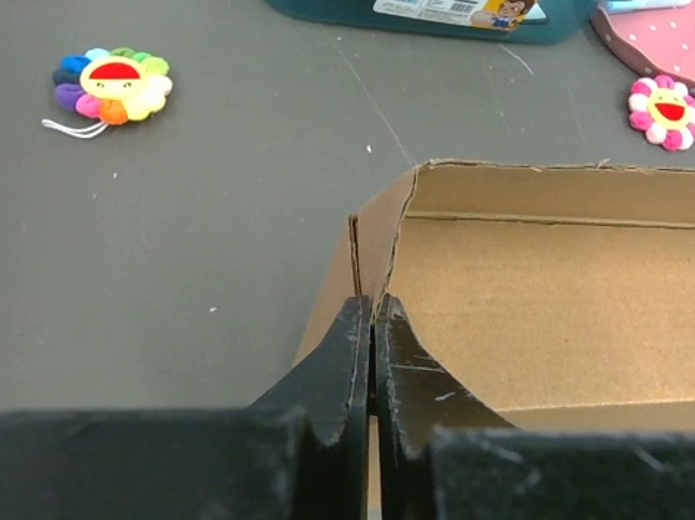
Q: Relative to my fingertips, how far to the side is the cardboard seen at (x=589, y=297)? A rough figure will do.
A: Right 0.07m.
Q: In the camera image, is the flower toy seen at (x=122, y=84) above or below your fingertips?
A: Above.
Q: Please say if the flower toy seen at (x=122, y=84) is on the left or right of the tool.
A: Left.
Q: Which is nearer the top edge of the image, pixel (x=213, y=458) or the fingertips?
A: The fingertips.
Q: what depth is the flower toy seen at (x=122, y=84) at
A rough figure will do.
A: 0.36m.
